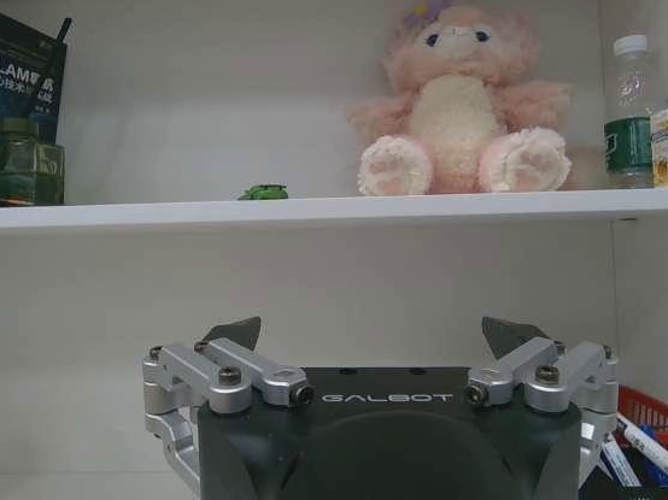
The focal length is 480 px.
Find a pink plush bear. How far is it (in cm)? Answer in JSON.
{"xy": [460, 129], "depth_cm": 50.8}
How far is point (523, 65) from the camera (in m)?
0.561
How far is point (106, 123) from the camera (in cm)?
67.8
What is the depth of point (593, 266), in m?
0.635
